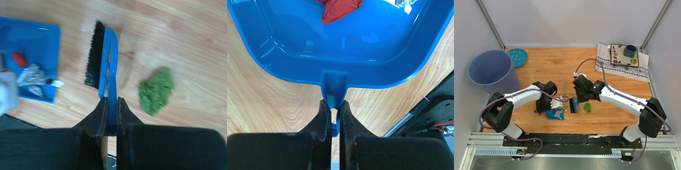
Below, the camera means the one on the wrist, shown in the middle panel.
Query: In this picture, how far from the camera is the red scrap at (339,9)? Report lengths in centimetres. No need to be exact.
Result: 10 centimetres.
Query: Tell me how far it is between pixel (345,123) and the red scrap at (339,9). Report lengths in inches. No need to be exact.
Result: 3 inches.
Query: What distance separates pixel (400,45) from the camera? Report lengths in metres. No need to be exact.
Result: 0.12 metres.
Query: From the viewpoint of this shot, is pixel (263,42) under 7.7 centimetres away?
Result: No.
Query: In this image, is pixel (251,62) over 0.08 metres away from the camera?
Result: Yes.
